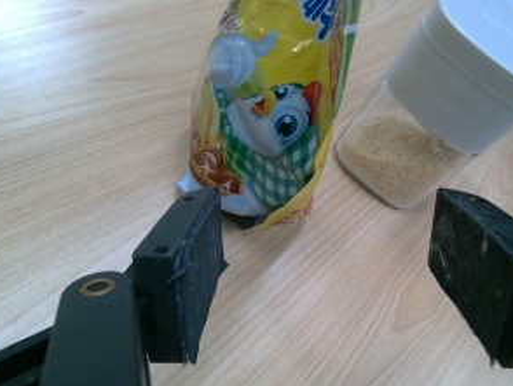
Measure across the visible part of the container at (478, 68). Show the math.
Physical size ≈ 7.0 cm
Edges: (407, 46), (488, 146)
Apparent size = √((488 − 407)² + (146 − 46)²) = 129 px
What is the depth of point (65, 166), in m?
0.19
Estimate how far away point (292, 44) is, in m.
0.15
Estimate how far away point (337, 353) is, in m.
0.20
